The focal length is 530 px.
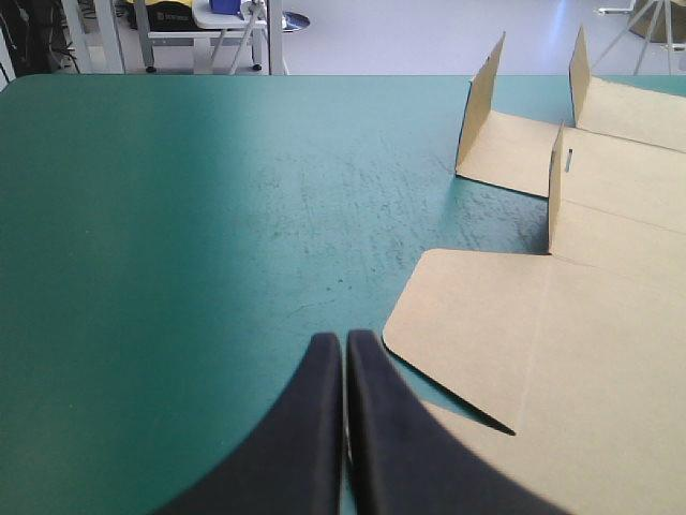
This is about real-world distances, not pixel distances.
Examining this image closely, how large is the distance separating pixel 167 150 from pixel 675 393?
48.9 centimetres

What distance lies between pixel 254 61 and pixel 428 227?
2480mm

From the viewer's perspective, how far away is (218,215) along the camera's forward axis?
473 millimetres

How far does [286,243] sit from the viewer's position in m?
0.447

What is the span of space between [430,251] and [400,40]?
2.986m

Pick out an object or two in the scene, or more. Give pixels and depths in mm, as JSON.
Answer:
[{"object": "box", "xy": [556, 344], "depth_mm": 371}]

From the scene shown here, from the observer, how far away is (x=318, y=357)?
0.334 ft

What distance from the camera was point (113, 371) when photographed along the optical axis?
335 mm

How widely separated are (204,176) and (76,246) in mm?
139

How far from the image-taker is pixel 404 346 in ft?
1.193

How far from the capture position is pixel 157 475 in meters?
0.284

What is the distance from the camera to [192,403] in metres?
0.320

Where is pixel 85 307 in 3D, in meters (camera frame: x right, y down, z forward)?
(-0.179, 0.054, 0.377)

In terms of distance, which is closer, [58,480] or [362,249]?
[58,480]

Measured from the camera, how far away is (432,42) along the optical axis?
317.3 cm

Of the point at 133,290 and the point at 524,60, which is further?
the point at 524,60

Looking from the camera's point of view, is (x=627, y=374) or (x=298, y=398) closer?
(x=298, y=398)

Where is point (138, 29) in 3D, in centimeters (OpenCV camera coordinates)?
(-101.0, -101.8, 270.1)
